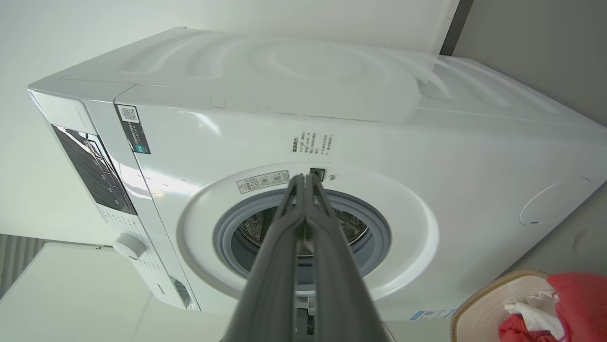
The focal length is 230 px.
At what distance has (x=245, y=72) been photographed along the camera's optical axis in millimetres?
373

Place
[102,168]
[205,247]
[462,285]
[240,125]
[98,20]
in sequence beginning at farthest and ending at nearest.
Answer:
[98,20] → [462,285] → [205,247] → [102,168] → [240,125]

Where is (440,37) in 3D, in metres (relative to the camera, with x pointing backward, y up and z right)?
(-0.754, 0.431, 0.453)

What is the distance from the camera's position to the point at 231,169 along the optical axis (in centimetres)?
31.5

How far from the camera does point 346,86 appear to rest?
1.204ft

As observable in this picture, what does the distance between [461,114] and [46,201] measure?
1739 millimetres

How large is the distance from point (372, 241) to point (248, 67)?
431 mm

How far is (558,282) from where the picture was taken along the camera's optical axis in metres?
0.295

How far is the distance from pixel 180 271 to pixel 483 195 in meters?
0.583

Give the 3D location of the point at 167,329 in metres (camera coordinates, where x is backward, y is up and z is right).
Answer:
(-1.020, -0.725, -0.609)

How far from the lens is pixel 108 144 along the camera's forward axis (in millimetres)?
296

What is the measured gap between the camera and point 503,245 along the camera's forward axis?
436 millimetres

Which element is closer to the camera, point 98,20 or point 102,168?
point 102,168

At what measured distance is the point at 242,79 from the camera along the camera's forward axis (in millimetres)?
349

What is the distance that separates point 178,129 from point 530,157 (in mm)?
463

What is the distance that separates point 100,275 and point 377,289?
4.642 ft

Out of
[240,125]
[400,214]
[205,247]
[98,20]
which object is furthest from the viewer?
[98,20]

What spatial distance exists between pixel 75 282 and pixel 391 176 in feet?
5.347

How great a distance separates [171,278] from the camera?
0.515m

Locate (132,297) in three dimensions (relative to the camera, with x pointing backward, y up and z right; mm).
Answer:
(-1112, -630, -835)

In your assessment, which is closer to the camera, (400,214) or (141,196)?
(141,196)

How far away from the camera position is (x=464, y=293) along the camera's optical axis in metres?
0.565

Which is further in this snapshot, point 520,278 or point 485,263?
point 485,263
